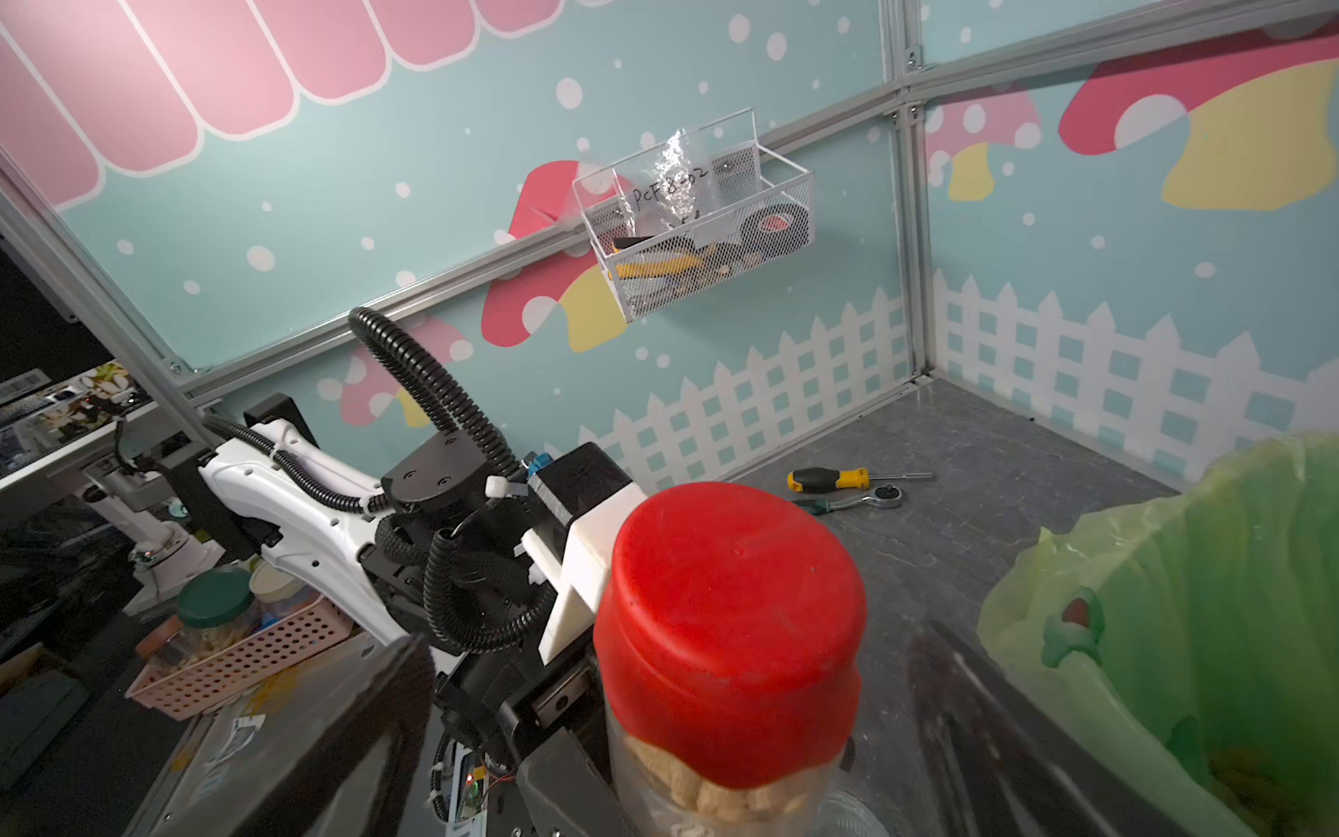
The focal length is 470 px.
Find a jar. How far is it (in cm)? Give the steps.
Position in the image: (216, 602)
Endpoints: (202, 573), (231, 645)
Apparent size = sqrt((231 - 202)**2 + (645 - 573)**2) = 78 px
True size ~ 10.7 cm
Distance = focal length * true size / apparent size = 470 * 10.7 / 78 = 64.5 cm
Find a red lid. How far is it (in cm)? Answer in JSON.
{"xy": [732, 608], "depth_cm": 10.2}
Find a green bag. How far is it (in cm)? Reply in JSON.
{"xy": [1160, 623], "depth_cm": 21.7}
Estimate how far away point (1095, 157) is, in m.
0.502
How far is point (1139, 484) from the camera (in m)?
0.524
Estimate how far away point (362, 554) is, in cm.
35.2
